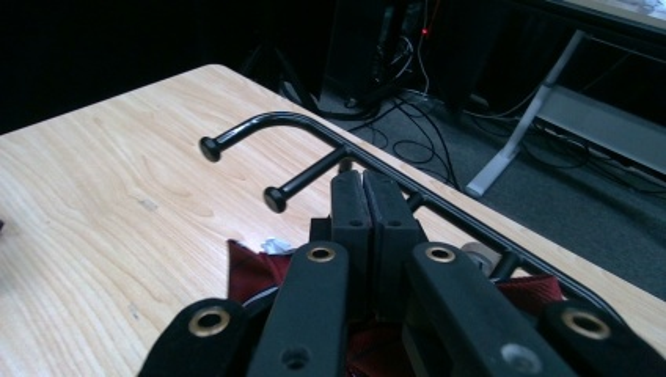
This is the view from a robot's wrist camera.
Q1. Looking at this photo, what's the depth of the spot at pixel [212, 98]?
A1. The estimated depth of the spot at pixel [212, 98] from the camera is 54.1 centimetres.

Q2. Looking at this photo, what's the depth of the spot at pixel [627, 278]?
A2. The estimated depth of the spot at pixel [627, 278] from the camera is 116.4 centimetres.

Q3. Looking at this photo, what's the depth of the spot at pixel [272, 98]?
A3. The estimated depth of the spot at pixel [272, 98] from the camera is 56.0 centimetres.

